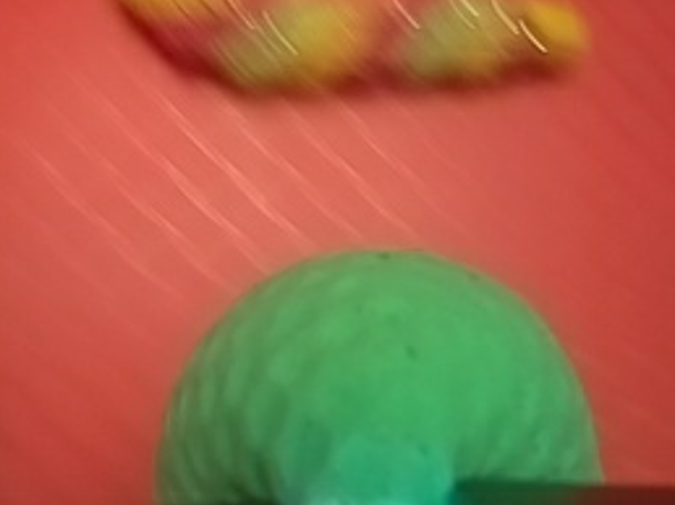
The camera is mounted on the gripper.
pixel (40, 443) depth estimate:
16 cm
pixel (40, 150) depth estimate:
17 cm
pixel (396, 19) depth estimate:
17 cm
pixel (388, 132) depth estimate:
18 cm
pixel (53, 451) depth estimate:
16 cm
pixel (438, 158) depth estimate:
18 cm
